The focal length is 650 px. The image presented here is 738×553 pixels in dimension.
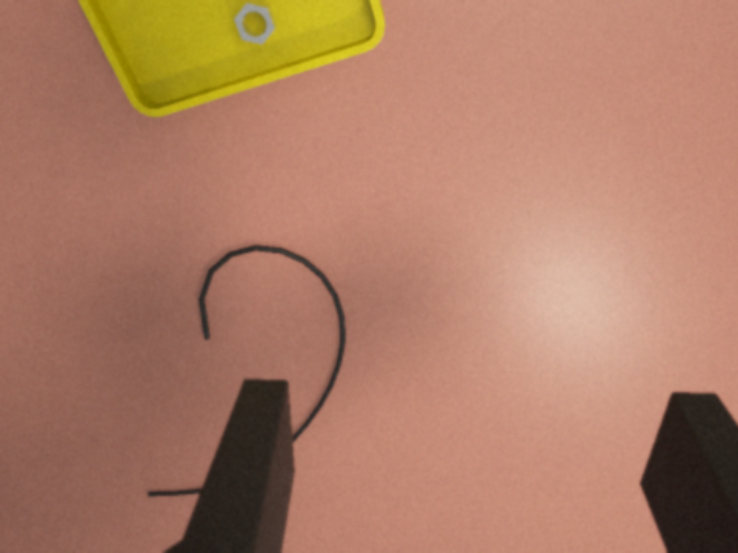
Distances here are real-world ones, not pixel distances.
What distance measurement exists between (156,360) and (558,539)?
0.877 feet

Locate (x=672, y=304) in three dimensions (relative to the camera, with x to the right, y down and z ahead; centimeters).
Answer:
(14.5, 1.4, 31.0)

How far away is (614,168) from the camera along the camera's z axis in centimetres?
27.4

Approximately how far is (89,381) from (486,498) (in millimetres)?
233

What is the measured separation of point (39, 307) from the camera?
316mm

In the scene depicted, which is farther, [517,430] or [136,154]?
[517,430]

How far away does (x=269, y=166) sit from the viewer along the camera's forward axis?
0.905 feet

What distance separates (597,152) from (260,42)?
0.468 ft

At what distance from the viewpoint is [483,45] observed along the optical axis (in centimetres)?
24.8

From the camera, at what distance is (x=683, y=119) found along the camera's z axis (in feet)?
0.861

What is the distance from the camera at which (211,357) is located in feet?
1.087

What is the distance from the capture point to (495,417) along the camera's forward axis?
35.1 centimetres

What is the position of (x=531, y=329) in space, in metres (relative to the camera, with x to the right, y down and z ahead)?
(0.080, 0.026, 0.319)

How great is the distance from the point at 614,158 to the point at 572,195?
0.073ft

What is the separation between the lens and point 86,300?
1.029ft
